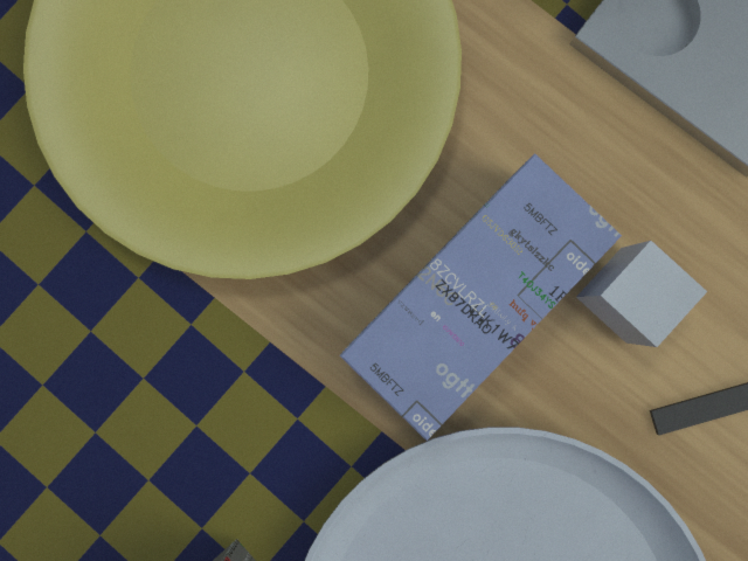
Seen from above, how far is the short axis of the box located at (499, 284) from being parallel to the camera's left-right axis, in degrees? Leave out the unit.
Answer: 43
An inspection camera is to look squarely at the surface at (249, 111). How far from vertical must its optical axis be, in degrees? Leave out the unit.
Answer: 0
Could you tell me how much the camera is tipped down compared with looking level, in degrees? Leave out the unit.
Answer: 87
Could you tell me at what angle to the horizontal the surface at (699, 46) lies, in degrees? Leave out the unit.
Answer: 1
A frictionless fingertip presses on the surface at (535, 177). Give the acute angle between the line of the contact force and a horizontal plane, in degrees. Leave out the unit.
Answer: 90
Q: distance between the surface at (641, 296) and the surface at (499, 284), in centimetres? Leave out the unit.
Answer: 7.1
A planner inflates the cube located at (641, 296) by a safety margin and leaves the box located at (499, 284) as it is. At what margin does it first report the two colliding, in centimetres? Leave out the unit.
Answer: 1.4
